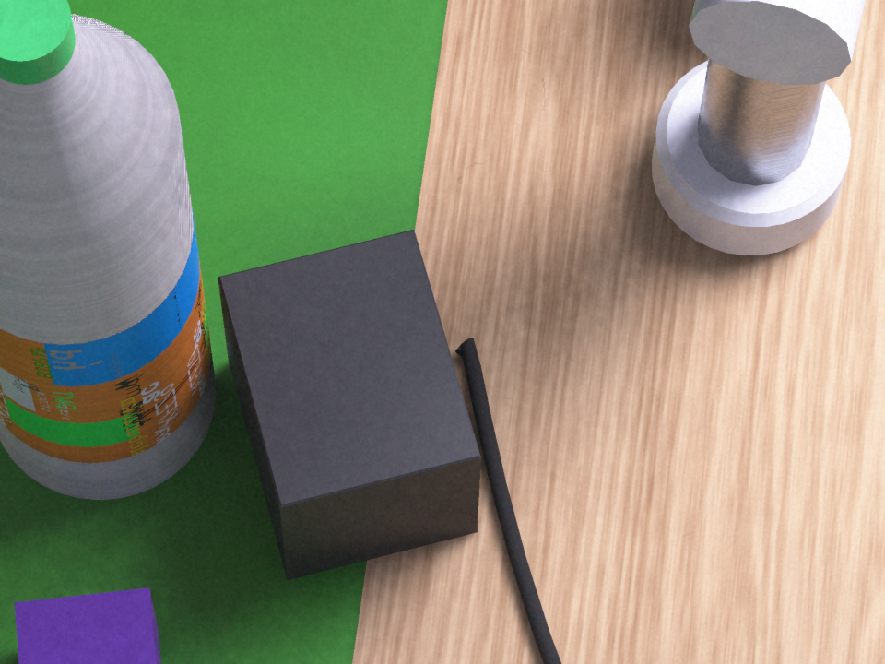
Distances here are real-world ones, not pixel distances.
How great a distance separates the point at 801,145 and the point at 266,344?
0.740ft

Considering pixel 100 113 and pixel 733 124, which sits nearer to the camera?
pixel 100 113

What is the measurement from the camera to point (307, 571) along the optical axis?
133.5cm

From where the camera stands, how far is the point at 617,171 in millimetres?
1408

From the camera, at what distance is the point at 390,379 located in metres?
1.283

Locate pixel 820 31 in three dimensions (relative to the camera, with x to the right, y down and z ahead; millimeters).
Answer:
(132, -105, 1223)

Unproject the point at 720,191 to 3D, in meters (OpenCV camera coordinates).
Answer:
(0.108, -0.055, 1.366)

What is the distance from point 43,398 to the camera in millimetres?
1260

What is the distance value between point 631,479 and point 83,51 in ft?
1.125

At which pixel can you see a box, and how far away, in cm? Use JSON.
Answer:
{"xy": [351, 404], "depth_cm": 127.9}

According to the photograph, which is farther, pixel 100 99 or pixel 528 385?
pixel 528 385

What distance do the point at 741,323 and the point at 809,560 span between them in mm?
101

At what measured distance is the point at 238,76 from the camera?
56.06 inches

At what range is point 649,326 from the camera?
138.2 centimetres

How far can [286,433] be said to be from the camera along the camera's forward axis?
1.274 meters

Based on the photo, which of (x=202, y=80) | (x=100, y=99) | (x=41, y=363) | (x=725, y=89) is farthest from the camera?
(x=202, y=80)

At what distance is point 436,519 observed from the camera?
1.321 metres

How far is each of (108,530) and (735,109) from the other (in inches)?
11.38
